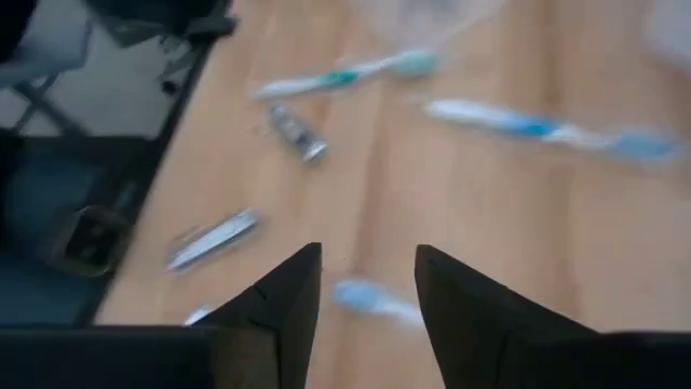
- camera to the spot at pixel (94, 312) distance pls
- About 275 millimeters
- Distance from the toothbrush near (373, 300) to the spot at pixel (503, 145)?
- About 147 millimeters
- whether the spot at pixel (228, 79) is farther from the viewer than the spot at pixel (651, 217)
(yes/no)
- Yes
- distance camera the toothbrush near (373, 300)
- About 222 millimeters
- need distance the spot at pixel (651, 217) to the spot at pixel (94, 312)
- About 400 millimeters
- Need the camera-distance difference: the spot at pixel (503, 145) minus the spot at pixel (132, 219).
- About -44 millimeters
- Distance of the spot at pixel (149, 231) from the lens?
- About 296 millimeters
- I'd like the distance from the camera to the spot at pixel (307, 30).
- About 353 millimeters
